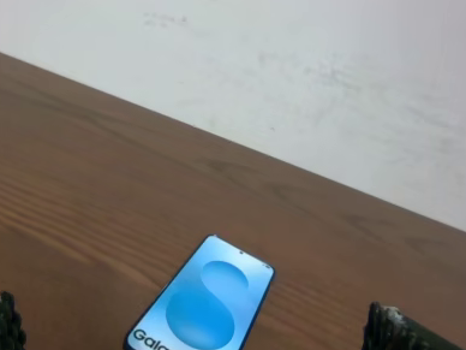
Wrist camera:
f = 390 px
With respect to the gripper tips, the lateral displacement of the phone is 7 millimetres to the left.
The z-distance from the camera to the phone is 281 millimetres.
To aim directly at the phone, the end effector must shift, in its own camera frame, down.
